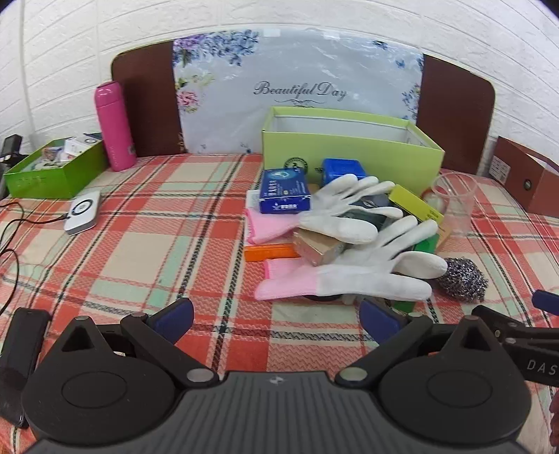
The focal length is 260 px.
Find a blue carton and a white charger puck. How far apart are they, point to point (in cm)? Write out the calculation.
Blue carton: at (284, 190), depth ≈ 29.3 cm
White charger puck: at (82, 211), depth ≈ 32.3 cm
Gap in the image plane ≈ 31.2 cm
Depth gap = 32.3 − 29.3 = 3.0 cm
Distance = √(gap in the image plane² + depth gap²) = √(31.2² + 3.0²) = 31.3 cm
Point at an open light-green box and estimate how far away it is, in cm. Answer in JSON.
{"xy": [349, 148], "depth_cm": 34.2}
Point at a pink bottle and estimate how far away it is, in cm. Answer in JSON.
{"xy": [114, 126], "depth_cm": 42.5}
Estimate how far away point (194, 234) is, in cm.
31.3
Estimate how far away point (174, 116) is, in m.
0.47
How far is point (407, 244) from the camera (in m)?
0.21
